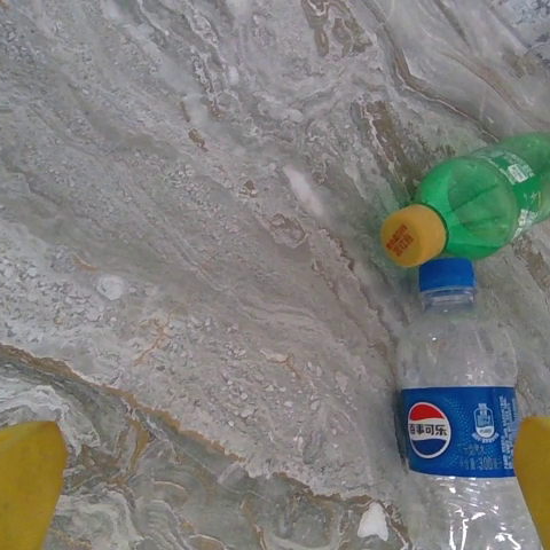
In the photo, does the green bottle need to be moved right or left to come in line with the stationary gripper? Answer: left
As seen in the frame, on which horizontal side of the yellow screw cap seen at (414, 232) are the fingertips? Answer: left
Does the gripper undershoot the green bottle with its fingertips when it advances 8.6 cm in its pointing direction? (yes/no) Answer: yes
